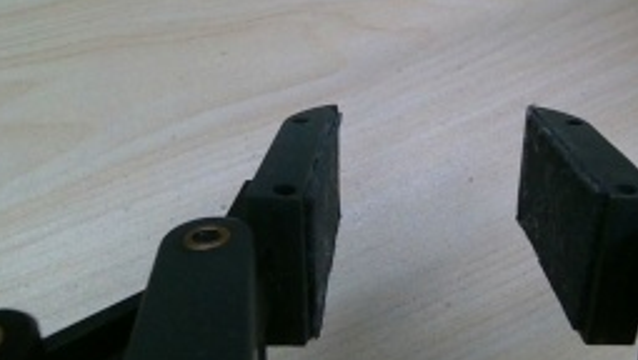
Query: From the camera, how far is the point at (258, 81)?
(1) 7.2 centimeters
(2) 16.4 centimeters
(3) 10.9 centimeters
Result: 2
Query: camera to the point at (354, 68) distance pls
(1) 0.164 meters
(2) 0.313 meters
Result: 1
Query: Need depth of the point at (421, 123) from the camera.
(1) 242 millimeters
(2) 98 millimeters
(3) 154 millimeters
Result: 3
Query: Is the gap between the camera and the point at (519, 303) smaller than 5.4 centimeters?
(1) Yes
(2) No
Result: 2
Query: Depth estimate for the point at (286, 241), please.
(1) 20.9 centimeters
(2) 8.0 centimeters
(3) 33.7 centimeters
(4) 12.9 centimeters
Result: 2
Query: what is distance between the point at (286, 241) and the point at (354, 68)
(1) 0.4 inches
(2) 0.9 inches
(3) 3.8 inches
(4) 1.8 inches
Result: 3
